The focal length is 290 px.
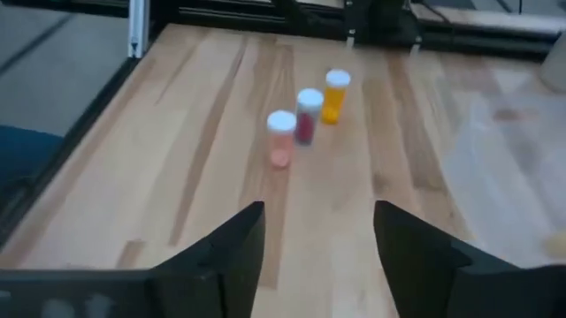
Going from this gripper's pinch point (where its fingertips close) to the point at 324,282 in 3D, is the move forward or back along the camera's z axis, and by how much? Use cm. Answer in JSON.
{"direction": "forward", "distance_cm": 12.6}

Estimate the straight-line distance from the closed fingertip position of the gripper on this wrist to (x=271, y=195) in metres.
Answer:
0.177

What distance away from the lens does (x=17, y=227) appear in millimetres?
247

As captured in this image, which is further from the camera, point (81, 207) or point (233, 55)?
point (233, 55)

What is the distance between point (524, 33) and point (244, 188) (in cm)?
56.9

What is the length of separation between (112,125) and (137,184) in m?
0.095

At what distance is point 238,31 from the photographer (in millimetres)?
481

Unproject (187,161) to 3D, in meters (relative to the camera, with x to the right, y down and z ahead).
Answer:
(-0.103, 0.000, 0.304)

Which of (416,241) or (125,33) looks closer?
(416,241)

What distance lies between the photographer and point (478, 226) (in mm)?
276

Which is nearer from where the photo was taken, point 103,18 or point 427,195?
point 427,195

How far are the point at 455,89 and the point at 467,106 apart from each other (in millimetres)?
37

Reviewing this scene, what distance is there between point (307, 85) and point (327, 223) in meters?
0.209

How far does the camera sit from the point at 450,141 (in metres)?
0.347

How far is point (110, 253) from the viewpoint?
0.239 meters

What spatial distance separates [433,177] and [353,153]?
0.090 meters

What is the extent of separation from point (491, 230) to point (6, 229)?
17.26 inches

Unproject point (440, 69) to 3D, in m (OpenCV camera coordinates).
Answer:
(0.246, -0.144, 0.446)

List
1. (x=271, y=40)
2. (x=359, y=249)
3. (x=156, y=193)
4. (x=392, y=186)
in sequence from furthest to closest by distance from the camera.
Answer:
(x=271, y=40), (x=392, y=186), (x=156, y=193), (x=359, y=249)

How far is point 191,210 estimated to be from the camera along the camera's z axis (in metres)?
0.269

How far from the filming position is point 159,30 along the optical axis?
0.466 meters

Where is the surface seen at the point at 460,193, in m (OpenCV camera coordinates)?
(0.186, 0.034, 0.300)

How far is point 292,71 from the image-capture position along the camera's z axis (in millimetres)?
418

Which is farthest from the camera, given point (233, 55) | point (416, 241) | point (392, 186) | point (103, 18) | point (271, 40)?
point (103, 18)

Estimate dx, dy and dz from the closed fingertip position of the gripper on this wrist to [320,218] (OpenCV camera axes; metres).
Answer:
(0.024, 0.036, 0.163)

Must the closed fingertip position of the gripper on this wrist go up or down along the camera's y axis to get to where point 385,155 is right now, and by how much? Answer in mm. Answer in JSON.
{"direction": "up", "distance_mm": 24}

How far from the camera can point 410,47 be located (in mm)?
461
